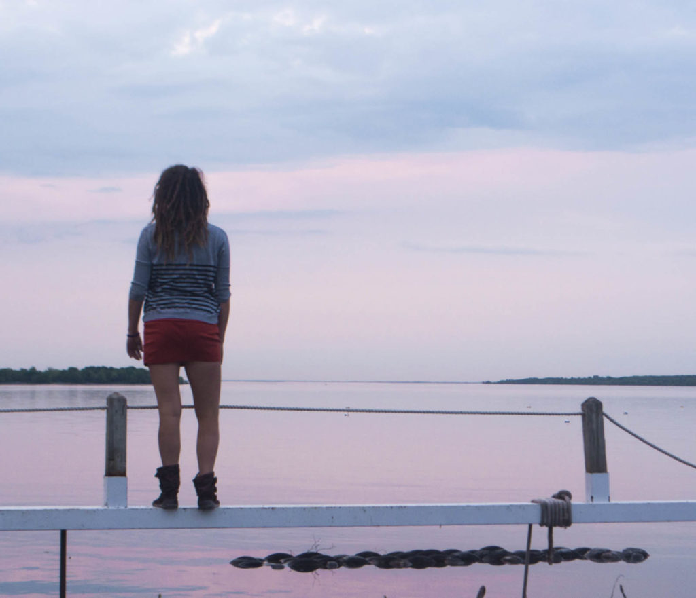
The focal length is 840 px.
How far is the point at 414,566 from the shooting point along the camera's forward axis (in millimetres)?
16906

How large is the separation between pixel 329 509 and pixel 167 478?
48.2 inches

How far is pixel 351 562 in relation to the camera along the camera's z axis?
16922 mm

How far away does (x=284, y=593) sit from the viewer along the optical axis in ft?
48.1

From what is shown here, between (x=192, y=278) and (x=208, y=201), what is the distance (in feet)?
1.62

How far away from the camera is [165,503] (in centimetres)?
541

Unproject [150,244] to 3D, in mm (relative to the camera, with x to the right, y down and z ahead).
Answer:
(-1221, -336, 5199)

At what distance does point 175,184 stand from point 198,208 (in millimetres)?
204

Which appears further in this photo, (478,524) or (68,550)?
(68,550)

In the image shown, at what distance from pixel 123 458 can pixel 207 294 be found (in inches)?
54.1

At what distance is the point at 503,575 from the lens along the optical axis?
53.7 ft

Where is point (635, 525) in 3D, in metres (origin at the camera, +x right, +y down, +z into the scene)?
(7.94, 6.26, 23.19)

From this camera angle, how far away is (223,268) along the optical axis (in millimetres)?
5320

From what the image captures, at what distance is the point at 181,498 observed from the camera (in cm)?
2770

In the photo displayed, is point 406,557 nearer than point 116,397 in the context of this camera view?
No

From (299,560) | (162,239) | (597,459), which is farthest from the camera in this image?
(299,560)

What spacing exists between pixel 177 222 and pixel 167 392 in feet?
3.49

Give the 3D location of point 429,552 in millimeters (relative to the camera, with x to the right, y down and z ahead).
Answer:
(1716, 5371, 17766)

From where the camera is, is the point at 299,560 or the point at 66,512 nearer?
the point at 66,512

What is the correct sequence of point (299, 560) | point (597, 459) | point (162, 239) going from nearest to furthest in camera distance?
point (162, 239) < point (597, 459) < point (299, 560)

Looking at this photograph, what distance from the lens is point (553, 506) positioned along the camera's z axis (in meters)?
6.19

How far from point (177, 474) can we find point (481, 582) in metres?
11.8

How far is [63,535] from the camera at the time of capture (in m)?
5.98
